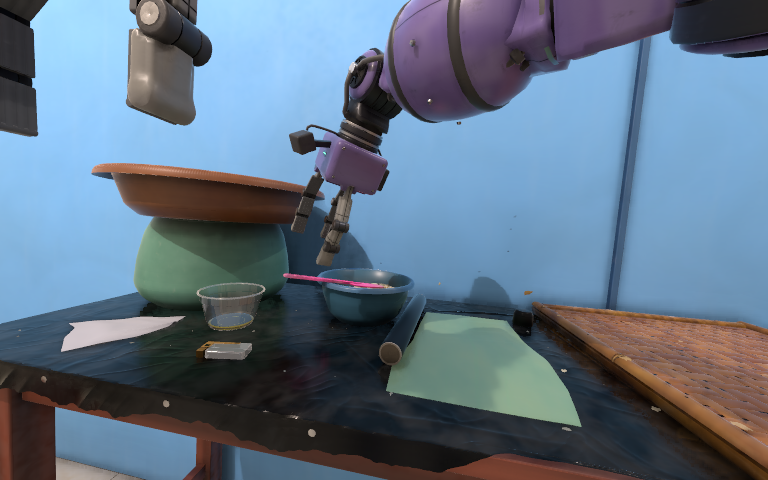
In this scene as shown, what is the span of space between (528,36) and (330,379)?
1.301ft

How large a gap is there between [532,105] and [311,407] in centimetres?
79.4

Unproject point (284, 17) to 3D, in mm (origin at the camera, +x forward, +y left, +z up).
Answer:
(770, 285, 636)

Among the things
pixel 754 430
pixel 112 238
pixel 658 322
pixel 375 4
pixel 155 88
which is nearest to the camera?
pixel 155 88

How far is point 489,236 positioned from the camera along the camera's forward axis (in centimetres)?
71.5

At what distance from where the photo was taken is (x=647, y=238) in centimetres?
65.7

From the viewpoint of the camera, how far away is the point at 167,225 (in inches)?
20.51

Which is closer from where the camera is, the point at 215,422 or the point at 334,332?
the point at 215,422

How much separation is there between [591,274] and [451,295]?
35.1 cm

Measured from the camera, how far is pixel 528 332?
1.808ft

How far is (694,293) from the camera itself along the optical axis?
0.648 m

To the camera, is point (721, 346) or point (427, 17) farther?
point (721, 346)

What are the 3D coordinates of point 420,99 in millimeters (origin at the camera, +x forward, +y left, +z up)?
(270, -37, 141)

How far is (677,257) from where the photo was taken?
0.649 metres

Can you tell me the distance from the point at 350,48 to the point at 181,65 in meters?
0.781

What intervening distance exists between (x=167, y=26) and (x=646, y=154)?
2.976ft

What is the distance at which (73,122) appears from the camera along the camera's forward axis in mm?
904

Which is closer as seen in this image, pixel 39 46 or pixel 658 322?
pixel 658 322

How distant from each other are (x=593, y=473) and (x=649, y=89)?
82.4 cm

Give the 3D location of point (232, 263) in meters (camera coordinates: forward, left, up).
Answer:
(0.536, 0.302, -0.047)

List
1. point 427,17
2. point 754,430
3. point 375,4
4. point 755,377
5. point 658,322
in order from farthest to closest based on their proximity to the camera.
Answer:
point 375,4 → point 658,322 → point 755,377 → point 754,430 → point 427,17

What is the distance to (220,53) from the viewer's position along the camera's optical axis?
2.647 ft

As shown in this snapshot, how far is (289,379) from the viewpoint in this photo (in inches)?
13.24
